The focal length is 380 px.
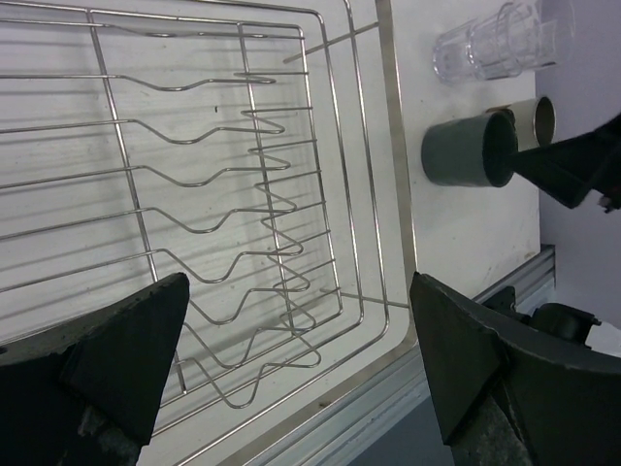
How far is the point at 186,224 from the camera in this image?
1.026 ft

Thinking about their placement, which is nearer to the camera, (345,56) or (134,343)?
(134,343)

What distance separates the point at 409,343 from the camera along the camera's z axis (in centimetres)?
33.7

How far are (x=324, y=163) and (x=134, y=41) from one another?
0.654 ft

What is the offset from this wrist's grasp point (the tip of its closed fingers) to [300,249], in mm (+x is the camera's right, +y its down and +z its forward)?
(-8, -10, 238)

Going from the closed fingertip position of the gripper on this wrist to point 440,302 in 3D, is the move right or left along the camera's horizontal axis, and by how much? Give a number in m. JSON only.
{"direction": "right", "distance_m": 0.045}

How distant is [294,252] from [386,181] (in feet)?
0.514

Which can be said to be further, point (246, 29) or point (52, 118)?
point (246, 29)

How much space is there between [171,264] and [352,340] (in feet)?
0.761

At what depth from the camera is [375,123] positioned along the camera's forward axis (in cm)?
44.1

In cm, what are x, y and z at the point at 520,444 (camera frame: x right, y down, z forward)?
(3.9, 4.0, 7.1)

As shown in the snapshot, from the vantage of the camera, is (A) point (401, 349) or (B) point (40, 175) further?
(A) point (401, 349)

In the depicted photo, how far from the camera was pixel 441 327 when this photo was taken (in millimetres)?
112

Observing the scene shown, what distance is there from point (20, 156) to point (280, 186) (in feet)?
0.657

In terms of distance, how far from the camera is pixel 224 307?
33.9 centimetres

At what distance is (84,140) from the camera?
0.863 ft

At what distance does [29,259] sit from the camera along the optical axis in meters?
0.249

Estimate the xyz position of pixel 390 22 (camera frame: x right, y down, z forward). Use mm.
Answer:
(56, -161, 284)

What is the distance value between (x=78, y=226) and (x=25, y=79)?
0.099 m

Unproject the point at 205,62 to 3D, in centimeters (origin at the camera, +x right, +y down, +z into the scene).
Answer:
(-9.2, -14.4, 31.1)

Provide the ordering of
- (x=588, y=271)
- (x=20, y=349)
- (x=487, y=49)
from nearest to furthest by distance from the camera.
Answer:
(x=20, y=349) < (x=487, y=49) < (x=588, y=271)

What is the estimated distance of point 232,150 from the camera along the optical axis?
0.333m

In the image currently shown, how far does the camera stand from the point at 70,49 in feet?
0.833

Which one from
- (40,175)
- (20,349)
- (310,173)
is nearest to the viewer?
(20,349)

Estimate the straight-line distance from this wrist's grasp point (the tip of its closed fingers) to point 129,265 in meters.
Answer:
0.194

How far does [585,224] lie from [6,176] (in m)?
0.885

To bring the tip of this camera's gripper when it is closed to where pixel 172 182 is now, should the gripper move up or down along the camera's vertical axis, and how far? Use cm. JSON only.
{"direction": "up", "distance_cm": 6.8}
